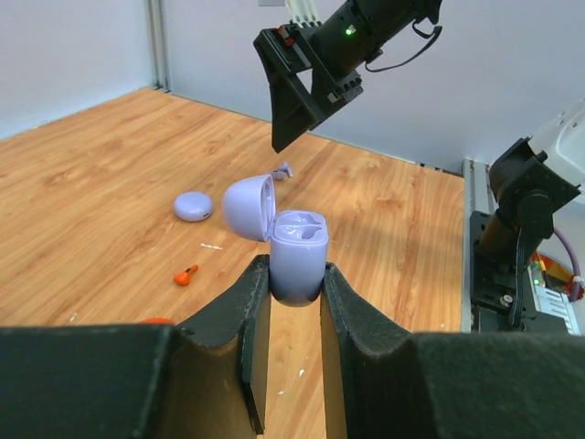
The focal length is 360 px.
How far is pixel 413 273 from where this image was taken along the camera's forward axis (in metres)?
0.436

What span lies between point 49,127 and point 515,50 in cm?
80.7

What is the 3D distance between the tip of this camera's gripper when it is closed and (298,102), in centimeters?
25.8

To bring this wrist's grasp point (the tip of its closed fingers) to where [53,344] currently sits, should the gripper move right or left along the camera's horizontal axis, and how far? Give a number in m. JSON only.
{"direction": "left", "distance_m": 0.022}

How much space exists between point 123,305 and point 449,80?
649 millimetres

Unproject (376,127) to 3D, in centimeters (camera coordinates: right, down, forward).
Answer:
(16.5, -20.2, 75.8)

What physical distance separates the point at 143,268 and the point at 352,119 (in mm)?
548

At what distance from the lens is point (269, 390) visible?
0.300 m

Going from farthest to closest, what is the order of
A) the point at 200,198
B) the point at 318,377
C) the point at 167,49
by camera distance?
the point at 167,49 > the point at 200,198 > the point at 318,377

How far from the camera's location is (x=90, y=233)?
0.418 metres

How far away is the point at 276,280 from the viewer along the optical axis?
0.123m

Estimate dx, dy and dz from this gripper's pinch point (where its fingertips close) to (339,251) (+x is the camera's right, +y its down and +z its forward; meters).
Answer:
(0.053, 0.018, 0.301)

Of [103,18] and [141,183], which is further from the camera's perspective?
[103,18]

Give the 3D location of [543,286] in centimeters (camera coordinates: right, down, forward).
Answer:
(31.1, 8.1, 44.7)

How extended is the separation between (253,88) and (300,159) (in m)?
0.290

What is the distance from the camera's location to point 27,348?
1.29 inches

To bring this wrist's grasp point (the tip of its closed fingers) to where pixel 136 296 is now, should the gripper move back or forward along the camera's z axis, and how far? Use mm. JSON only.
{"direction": "forward", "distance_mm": 207}

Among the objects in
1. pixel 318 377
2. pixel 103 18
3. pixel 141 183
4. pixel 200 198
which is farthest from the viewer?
pixel 103 18

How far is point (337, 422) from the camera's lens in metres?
0.084

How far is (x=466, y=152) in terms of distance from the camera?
719 mm

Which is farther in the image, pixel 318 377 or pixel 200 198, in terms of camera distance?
pixel 200 198

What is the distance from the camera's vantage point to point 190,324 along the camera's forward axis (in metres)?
0.080

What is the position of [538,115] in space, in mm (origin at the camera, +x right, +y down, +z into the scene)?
(435, -193, 638)

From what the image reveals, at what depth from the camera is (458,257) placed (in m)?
0.472

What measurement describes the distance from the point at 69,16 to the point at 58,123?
0.626ft

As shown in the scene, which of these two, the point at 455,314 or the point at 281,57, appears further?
the point at 455,314

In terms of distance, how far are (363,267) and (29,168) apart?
486 millimetres
